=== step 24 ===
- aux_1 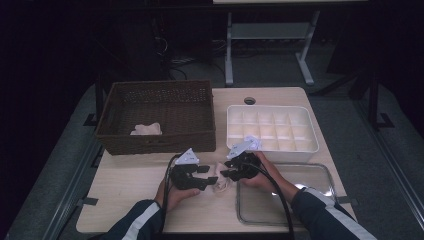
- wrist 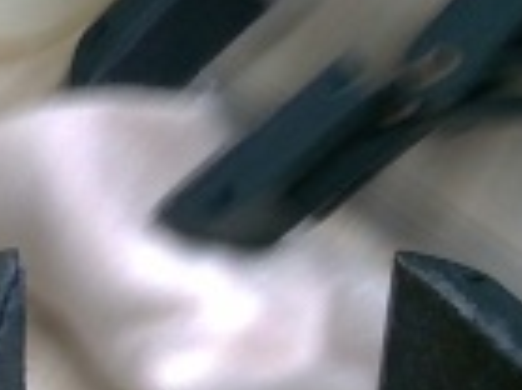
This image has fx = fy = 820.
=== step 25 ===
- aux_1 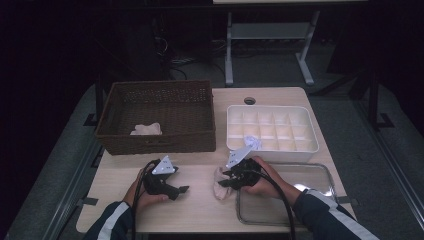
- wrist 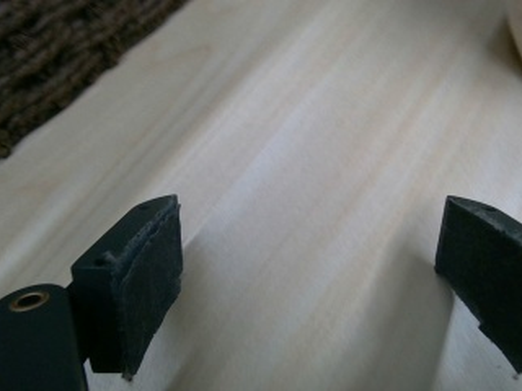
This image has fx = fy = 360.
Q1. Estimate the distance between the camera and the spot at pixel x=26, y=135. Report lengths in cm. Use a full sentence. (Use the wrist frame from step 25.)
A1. Seen from the camera, the spot at pixel x=26, y=135 lies at a depth of 12.8 cm.

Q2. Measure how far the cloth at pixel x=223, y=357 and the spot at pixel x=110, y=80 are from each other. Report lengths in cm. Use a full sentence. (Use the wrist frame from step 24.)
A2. The distance separating the cloth at pixel x=223, y=357 and the spot at pixel x=110, y=80 is roughly 5.6 cm.

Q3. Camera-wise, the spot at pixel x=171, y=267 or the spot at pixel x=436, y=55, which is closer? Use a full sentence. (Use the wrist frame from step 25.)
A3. Looking at the spot at pixel x=171, y=267 and the spot at pixel x=436, y=55, the camera sits closer to the spot at pixel x=171, y=267.

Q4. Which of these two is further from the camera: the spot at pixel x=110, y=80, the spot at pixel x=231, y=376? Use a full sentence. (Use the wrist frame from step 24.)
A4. Comparing how far the spot at pixel x=110, y=80 and the spot at pixel x=231, y=376 are from the camera, the farther is the spot at pixel x=110, y=80.

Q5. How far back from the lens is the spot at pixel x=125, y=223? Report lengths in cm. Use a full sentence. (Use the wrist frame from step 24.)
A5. Relative to the camera, the spot at pixel x=125, y=223 sits at a depth of 12.8 cm.

